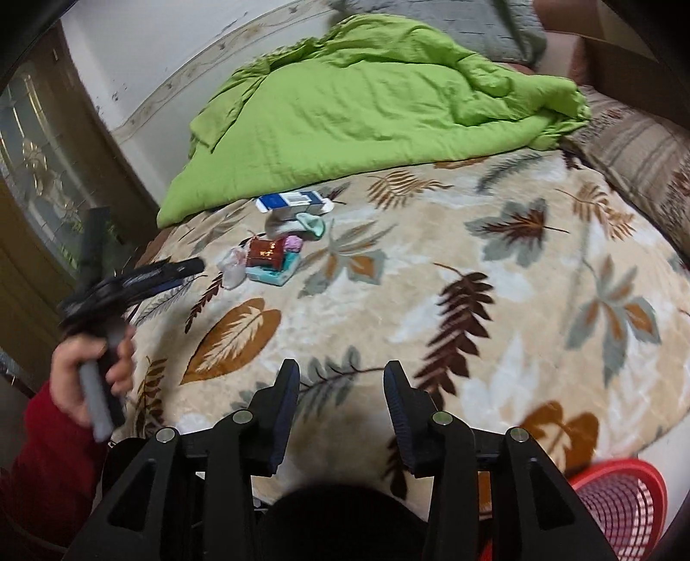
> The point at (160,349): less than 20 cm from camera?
nope
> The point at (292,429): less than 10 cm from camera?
nope
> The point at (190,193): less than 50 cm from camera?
nope
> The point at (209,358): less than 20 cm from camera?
nope
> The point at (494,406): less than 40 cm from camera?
yep
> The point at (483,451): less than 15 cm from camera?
yep
